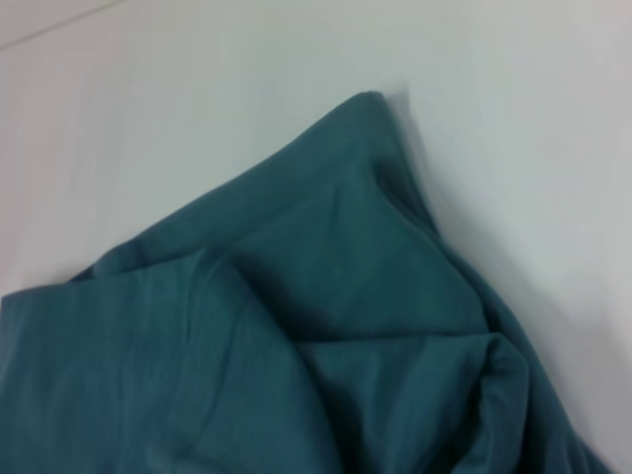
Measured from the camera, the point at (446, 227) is 239 mm away.
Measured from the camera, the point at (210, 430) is 258 mm away.
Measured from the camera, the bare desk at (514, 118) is 236 mm away.
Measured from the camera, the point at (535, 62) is 238 mm away.
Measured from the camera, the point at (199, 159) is 321 mm away.
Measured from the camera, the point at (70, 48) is 409 mm away.
